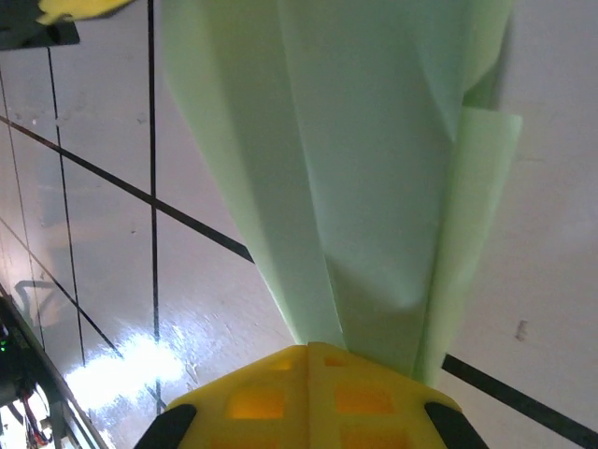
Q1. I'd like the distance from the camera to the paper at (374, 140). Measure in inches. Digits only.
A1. 2.8

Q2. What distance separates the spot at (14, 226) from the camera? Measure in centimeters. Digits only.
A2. 31.1

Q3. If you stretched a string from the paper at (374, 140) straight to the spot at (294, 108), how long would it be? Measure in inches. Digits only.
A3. 0.9

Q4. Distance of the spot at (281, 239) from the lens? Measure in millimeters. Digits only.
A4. 97

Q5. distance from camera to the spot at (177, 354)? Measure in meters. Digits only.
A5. 0.153

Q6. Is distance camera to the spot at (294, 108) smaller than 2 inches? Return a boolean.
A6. False

